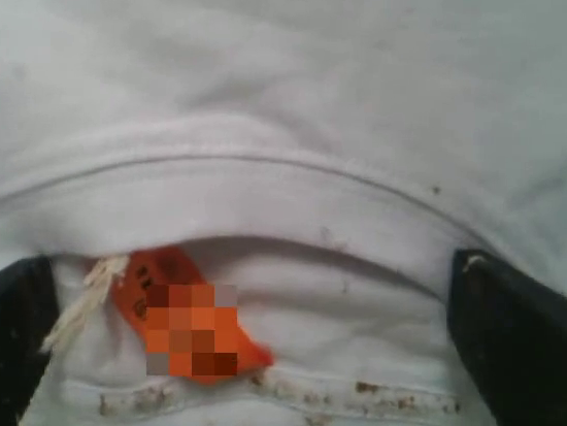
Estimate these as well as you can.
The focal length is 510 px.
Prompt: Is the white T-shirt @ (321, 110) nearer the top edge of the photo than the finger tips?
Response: yes

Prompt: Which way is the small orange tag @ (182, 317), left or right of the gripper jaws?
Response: left

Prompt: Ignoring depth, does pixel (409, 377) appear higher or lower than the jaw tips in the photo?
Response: lower

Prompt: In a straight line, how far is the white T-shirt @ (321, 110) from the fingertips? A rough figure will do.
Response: around 5 cm

